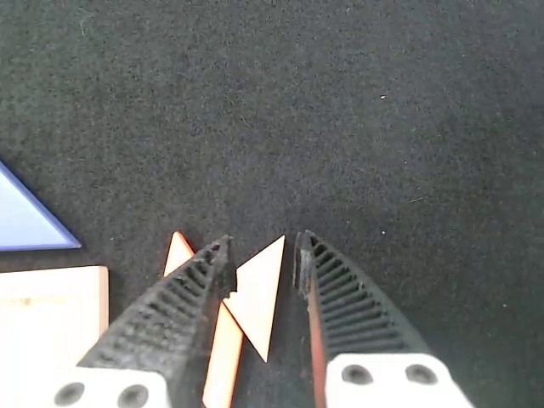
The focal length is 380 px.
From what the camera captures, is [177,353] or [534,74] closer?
[177,353]

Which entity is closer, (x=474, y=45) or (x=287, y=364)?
(x=287, y=364)

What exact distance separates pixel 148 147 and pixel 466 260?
14.1 cm

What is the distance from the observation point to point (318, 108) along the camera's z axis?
171mm

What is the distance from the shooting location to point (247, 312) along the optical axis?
0.147 meters

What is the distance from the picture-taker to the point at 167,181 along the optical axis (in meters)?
0.166

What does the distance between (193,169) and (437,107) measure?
0.360 feet

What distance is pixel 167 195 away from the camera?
0.542 feet

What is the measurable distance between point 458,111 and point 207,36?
118mm

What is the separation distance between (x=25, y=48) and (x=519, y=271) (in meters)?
0.239

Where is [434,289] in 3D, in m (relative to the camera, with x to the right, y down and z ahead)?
(0.066, 0.036, 0.153)

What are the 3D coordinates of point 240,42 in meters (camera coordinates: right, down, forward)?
(-0.012, -0.072, 0.180)

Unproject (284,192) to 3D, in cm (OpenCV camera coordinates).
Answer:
(0.7, -0.2, 16.4)

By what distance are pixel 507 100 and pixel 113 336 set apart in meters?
0.177

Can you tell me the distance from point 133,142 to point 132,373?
116 millimetres

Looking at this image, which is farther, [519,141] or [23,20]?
[23,20]

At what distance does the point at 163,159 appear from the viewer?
0.169m

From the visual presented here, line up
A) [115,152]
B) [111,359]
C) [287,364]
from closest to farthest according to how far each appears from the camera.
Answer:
[111,359]
[287,364]
[115,152]

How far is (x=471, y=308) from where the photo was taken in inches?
5.95

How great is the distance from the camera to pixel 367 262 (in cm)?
15.6

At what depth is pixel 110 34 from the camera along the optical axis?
0.600 ft

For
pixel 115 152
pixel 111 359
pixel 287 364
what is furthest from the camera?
pixel 115 152

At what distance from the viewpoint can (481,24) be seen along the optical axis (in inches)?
6.98
